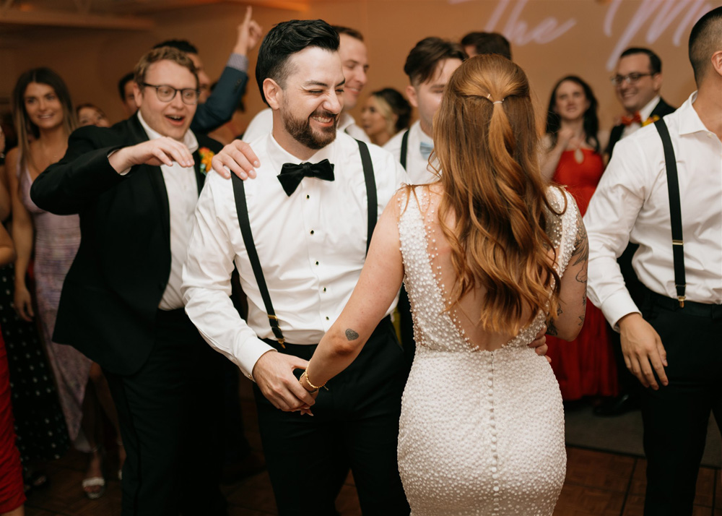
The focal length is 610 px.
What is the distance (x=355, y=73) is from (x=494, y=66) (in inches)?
61.3

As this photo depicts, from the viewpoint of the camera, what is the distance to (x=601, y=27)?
4977 millimetres

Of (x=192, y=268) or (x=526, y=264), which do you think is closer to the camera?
(x=526, y=264)

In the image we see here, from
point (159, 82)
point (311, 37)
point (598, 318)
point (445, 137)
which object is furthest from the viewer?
point (598, 318)

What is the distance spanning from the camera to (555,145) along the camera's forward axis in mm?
3477

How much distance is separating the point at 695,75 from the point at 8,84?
3011 mm

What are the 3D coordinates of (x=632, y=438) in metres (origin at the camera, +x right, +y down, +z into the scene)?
(1.40, 0.93, 3.16)

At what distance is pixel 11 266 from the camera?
306cm

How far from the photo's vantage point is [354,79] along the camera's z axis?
2.71 meters

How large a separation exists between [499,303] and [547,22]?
4608 mm

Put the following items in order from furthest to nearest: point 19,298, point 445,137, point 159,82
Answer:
point 19,298 → point 159,82 → point 445,137

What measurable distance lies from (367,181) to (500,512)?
3.00ft

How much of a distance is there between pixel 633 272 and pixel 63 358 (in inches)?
112

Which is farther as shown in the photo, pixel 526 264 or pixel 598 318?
pixel 598 318

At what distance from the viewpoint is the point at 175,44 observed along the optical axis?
3.26 metres

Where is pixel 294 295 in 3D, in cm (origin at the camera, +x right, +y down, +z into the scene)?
(-19, 11, 171)

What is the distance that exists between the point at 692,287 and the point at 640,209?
27 cm

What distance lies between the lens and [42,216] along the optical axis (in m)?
2.96

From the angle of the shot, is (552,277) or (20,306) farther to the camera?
(20,306)

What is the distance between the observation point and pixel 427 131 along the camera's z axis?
259 centimetres

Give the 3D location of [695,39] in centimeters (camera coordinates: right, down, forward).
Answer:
(101, -66, 184)

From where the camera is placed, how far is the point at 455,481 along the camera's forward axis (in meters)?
1.33

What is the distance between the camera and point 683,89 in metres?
4.72
